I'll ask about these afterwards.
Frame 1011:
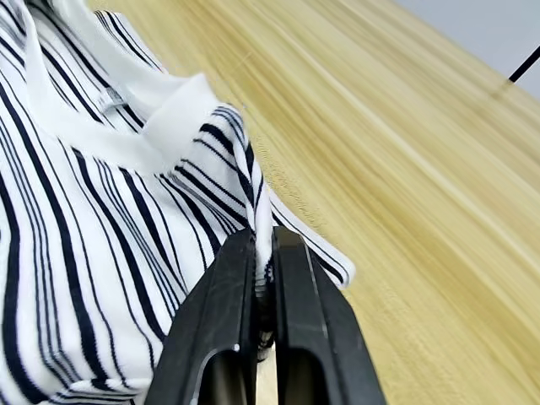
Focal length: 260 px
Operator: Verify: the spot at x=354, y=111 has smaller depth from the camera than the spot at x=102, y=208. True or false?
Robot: False
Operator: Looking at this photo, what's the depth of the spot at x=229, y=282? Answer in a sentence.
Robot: The depth is 0.065 metres.
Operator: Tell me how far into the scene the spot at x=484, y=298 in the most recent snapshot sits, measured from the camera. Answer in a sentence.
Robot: It's roughly 0.168 metres from the lens.
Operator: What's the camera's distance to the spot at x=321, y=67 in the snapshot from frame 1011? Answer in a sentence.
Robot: It's about 0.312 metres away.
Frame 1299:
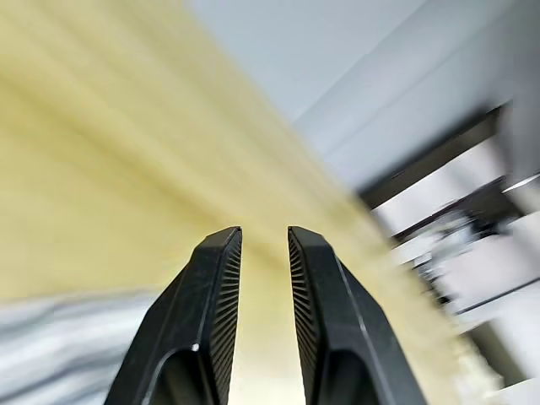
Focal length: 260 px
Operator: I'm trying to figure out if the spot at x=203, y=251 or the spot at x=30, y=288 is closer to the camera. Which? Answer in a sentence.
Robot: It looks like the spot at x=203, y=251 is nearer.
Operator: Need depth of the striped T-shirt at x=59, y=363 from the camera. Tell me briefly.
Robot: Roughly 0.105 metres from the viewpoint.
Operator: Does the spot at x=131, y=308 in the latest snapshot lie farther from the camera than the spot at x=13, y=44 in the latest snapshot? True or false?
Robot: False
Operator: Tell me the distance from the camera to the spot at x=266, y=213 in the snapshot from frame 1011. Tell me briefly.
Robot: Approximately 0.097 metres.
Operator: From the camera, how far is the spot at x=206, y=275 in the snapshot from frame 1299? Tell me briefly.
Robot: Estimated at 0.067 metres.
